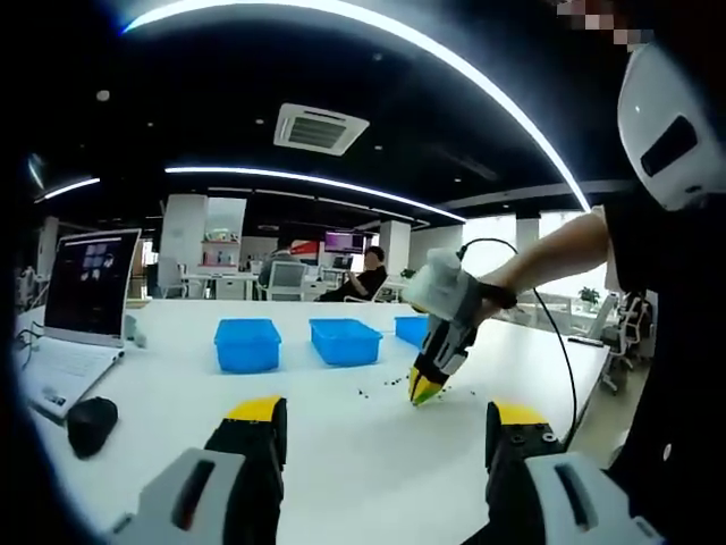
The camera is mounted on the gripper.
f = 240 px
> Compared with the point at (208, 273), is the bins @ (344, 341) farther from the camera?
no
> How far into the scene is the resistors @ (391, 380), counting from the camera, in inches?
15.0 in from the camera.
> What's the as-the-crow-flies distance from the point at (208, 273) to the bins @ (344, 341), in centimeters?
Looks like 392.5 cm.
